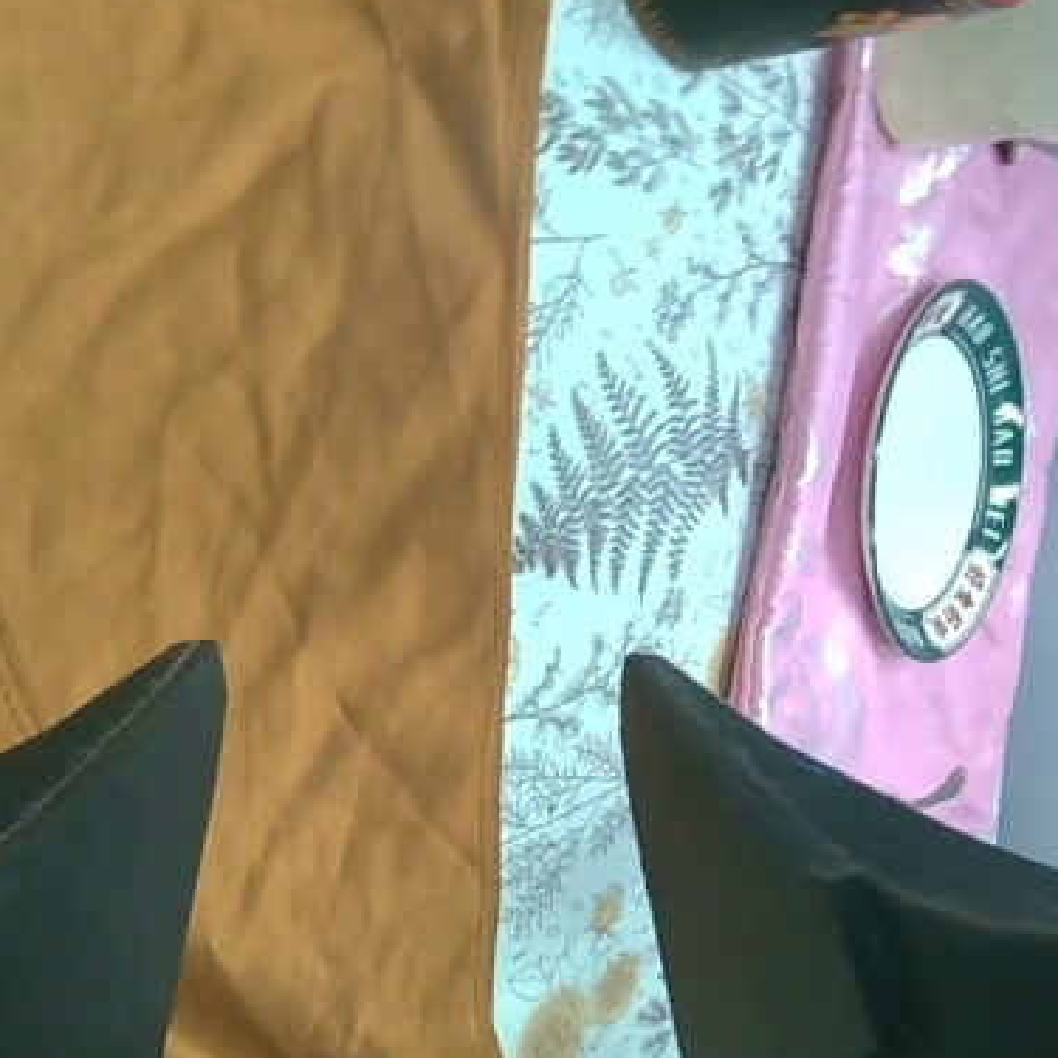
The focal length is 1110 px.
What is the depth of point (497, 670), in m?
0.375
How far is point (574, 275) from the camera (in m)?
0.387
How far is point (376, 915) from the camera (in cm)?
35.1
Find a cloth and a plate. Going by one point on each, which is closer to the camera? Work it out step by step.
Cloth: pixel (38, 224), depth ≈ 25.2 cm
Plate: pixel (946, 441), depth ≈ 60.2 cm
Comparison: 25.2 < 60.2
Answer: cloth
